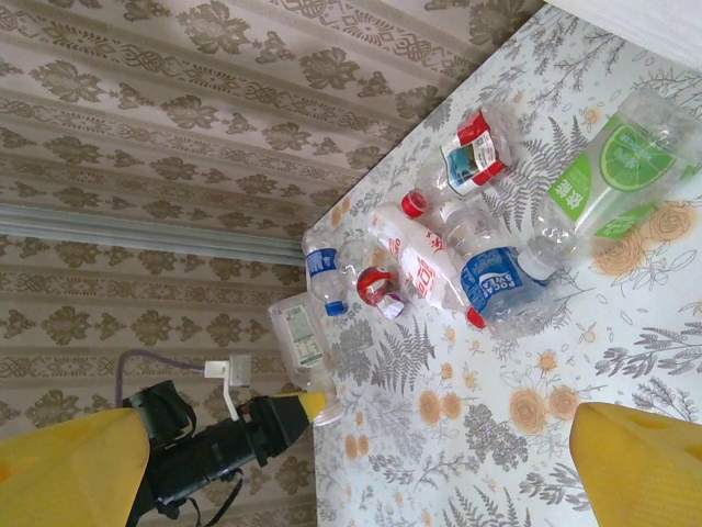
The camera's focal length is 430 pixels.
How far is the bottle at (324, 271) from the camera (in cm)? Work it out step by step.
Physical size ≈ 4.8 cm
Edges: (309, 275), (336, 269)
Size in the image = √((336 - 309)² + (275 - 269)²) = 28 px
Depth = focal length × physical size / size in the image = 430 × 4.8 / 28 = 73.7 cm
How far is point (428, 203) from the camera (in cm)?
53.3
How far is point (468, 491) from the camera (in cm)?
46.2
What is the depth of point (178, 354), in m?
0.804
